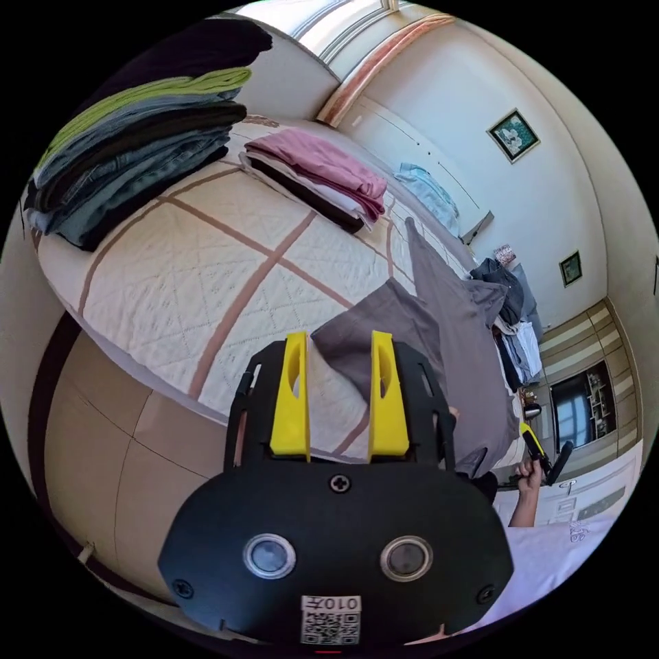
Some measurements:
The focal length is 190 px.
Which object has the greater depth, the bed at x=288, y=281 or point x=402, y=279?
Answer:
point x=402, y=279
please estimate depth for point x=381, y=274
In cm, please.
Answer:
~34.3 cm
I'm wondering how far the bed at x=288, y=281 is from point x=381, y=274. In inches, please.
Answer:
~7.6 in
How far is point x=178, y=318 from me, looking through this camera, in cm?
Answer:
~14.9 cm
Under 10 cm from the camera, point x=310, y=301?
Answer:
no
